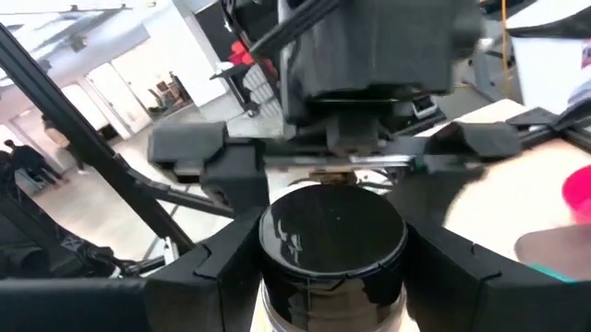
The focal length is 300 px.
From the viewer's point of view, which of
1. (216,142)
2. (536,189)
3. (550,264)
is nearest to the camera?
(216,142)

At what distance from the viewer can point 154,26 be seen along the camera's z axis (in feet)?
15.616

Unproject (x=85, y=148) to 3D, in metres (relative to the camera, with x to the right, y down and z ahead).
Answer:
(-0.363, -0.034, 0.506)

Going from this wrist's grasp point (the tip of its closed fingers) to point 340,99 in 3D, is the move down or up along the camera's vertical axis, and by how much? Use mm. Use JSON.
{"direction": "up", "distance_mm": 49}

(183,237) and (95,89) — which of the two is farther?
(95,89)

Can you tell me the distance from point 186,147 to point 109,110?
5.735m

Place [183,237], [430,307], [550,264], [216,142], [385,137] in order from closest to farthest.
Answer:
1. [430,307]
2. [216,142]
3. [385,137]
4. [550,264]
5. [183,237]

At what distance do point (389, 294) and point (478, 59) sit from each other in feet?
9.052

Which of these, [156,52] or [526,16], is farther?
[156,52]

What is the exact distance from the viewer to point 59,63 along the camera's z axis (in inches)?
178.41

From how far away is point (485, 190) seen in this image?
47.8 cm

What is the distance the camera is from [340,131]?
0.138 metres

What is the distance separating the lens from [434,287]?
0.244ft

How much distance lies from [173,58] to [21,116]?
2307 millimetres

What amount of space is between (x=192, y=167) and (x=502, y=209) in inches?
18.33

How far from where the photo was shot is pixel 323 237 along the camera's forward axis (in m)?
0.087

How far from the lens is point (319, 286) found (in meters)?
0.076

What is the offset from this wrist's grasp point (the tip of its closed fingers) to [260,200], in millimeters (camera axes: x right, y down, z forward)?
(-27, -4, 26)

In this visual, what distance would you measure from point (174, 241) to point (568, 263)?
2.020 feet

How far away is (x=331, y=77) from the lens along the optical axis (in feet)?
0.356

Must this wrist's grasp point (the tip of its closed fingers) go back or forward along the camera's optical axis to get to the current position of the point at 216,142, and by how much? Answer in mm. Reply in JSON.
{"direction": "forward", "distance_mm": 19}

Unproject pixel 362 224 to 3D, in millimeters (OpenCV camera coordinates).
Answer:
(20, 17, 91)

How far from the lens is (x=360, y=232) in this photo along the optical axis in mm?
88

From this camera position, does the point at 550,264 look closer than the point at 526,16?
Yes

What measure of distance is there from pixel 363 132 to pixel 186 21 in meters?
5.609

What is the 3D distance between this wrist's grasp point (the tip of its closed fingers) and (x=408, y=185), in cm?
7.2

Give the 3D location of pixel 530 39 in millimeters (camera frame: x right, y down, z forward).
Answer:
(1283, -714, 1625)
